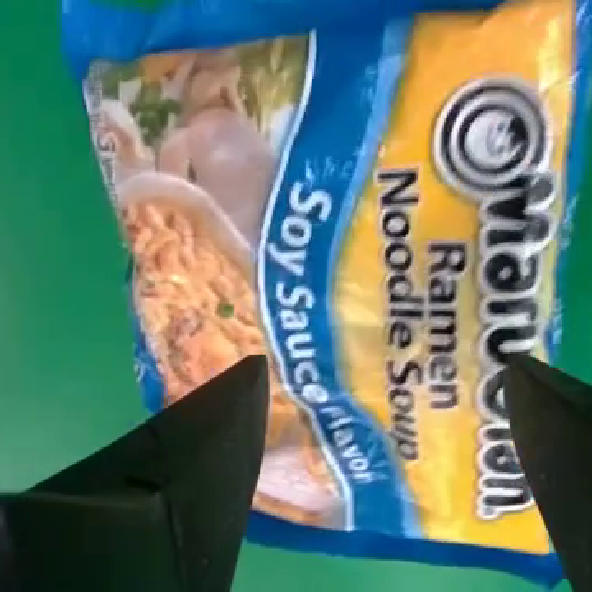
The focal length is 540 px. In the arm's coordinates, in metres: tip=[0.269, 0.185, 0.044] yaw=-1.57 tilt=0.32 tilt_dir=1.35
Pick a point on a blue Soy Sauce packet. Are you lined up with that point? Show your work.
Blue Soy Sauce packet: at (352, 265)
Going straight down, the gripper lands at: (414, 356)
Offset right in the image ≈ -0.014 m
Offset up in the image ≈ 0.021 m
Image right, in the arm's axes = (cos(yaw), sin(yaw)) = (cos(-1.57), sin(-1.57)) = (0.001, -1.000)
Image up, in the arm's axes = (-sin(yaw), cos(yaw)) = (1.000, 0.001)
Move = offset right × image right + offset up × image up = -0.014 × (0.001, -1.000) + 0.021 × (1.000, 0.001) = (0.021, 0.014) m
New position = tip + move = (0.269, 0.185) + (0.021, 0.014) = (0.290, 0.199) m
Length of the move = √(0.021² + 0.014²) = 0.025 m
Lined up (within 0.02 m)? 0.025 ≥ 0.02, so no
